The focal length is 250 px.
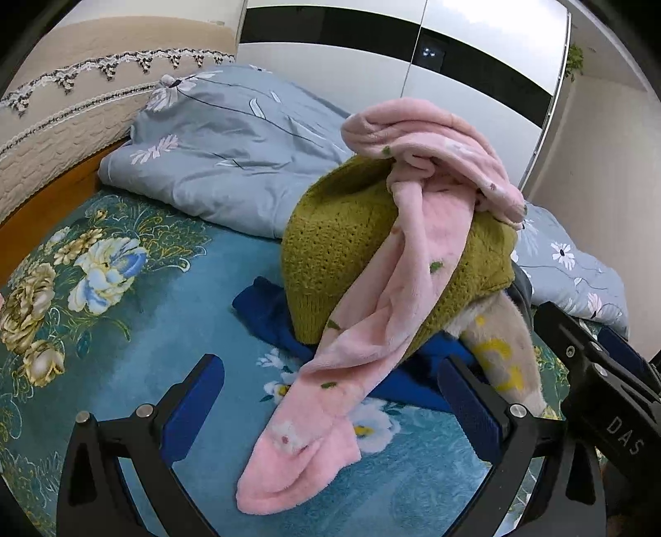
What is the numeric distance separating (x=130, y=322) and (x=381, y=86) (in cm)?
154.6

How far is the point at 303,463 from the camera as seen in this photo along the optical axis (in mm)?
201

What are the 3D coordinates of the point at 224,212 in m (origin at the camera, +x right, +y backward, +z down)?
(-0.209, -0.465, -0.140)

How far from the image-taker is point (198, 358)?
0.283m

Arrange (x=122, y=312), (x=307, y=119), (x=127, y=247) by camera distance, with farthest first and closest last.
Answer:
(x=307, y=119) > (x=127, y=247) > (x=122, y=312)

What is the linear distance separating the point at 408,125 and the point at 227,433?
39.4 cm

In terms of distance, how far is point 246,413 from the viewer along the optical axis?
250mm

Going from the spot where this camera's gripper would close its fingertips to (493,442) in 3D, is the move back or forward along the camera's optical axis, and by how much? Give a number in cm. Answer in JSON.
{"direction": "back", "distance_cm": 7.4}

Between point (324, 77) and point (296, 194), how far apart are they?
119.7 centimetres

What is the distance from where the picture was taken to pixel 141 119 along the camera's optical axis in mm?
504

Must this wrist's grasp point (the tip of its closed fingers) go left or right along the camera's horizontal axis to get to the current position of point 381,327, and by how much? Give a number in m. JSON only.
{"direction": "right", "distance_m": 0.048}

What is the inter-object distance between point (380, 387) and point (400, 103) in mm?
332

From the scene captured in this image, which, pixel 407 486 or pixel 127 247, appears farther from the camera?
pixel 127 247

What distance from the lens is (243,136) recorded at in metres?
0.550

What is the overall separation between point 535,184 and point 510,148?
15.12 inches

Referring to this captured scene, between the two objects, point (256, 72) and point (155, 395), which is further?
point (256, 72)

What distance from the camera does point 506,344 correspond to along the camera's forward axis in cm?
26.3

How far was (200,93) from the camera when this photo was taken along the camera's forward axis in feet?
1.647

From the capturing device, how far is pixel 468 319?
274mm

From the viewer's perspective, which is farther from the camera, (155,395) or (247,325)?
(247,325)

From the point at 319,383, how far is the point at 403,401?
0.117 m

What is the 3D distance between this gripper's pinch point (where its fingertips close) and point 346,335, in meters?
0.107

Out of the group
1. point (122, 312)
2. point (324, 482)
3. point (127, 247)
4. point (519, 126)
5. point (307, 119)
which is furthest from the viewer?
point (519, 126)

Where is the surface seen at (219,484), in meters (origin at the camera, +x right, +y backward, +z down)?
(-0.113, -0.184, 0.209)

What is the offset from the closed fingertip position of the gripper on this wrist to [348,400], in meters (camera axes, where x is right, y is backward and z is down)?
(0.020, -0.097, 0.079)

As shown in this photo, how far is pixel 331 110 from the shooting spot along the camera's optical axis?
67.3 centimetres

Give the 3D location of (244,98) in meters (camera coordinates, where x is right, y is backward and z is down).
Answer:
(-0.233, -0.538, -0.507)
